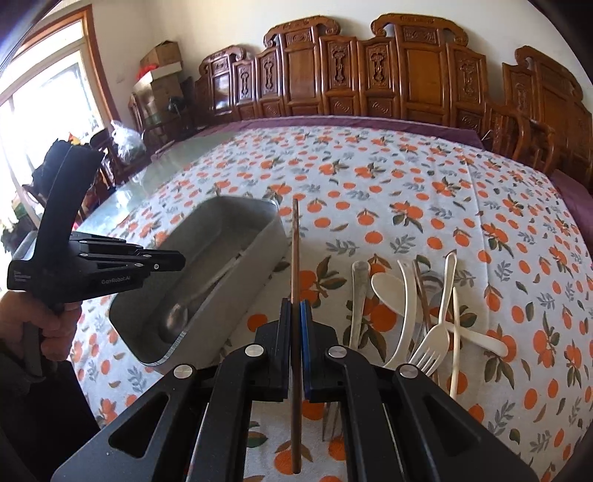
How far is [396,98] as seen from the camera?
89.4 centimetres

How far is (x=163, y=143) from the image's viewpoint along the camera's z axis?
1467 millimetres

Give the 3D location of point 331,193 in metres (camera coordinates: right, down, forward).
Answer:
(0.054, -0.085, 0.336)

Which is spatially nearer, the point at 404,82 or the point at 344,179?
the point at 344,179

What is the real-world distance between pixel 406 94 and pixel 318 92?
503 mm

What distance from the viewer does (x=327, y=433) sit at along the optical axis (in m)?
0.127

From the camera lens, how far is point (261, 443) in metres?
0.127

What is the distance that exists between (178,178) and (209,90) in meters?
1.505

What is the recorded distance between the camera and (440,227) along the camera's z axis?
24.8cm

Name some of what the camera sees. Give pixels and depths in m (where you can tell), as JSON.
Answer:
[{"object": "tray", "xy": [237, 211], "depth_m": 0.291}, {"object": "metal utensil", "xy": [359, 297], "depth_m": 0.204}, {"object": "brown wooden chopstick", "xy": [295, 251]}, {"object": "fork", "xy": [431, 345], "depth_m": 0.136}]

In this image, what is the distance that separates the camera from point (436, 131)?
0.780 meters

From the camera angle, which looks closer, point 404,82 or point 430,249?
point 430,249

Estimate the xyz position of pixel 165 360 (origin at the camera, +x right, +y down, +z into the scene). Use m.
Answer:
(-0.095, 0.081, 0.134)

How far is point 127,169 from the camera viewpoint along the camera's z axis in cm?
131.6

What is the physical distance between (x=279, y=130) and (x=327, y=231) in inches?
20.46

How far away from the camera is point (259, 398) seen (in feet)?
0.214

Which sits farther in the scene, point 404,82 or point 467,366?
point 404,82

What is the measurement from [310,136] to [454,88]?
2.935 ft
